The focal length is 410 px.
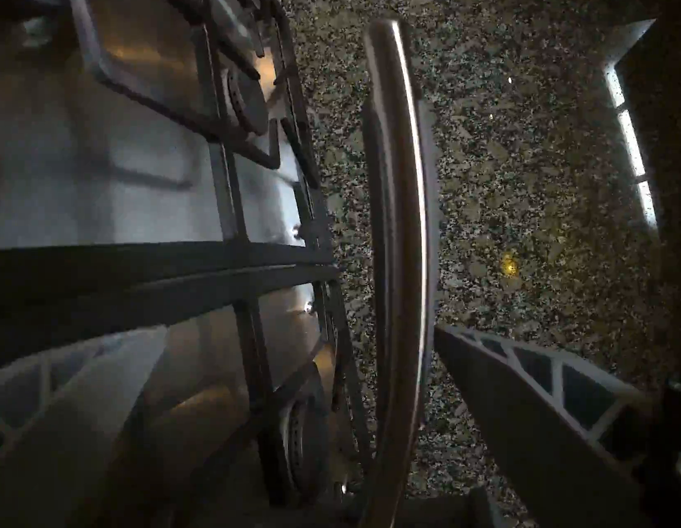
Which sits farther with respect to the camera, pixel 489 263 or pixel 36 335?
pixel 489 263

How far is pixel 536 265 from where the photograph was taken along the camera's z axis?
1.547 ft

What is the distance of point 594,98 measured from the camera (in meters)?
0.45

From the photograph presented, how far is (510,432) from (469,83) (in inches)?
18.98

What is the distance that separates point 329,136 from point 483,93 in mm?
198

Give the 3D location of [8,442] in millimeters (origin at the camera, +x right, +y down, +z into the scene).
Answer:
(-53, 30, 56)

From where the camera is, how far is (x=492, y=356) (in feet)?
0.30

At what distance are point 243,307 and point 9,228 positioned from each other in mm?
120

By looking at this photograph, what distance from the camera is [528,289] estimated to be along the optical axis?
0.47 meters

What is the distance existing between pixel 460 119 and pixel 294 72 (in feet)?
0.69

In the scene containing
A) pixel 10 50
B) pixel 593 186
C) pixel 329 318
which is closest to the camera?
pixel 10 50

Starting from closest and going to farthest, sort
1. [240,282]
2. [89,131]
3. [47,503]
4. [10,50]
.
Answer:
[47,503]
[10,50]
[89,131]
[240,282]

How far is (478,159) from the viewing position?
0.48 metres

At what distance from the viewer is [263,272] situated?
247 mm

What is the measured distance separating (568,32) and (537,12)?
1.78 inches

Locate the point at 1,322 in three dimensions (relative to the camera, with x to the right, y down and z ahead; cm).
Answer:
(-7.6, 1.5, 7.9)

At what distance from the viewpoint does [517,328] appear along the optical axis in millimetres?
479

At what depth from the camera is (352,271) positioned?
51.3 cm

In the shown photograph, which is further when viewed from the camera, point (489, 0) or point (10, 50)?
point (489, 0)

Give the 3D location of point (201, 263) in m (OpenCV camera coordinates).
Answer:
(-0.062, 0.001, 0.175)

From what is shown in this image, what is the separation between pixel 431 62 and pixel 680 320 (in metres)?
0.43

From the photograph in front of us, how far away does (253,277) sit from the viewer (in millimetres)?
230

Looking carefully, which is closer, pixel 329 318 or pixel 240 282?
pixel 240 282
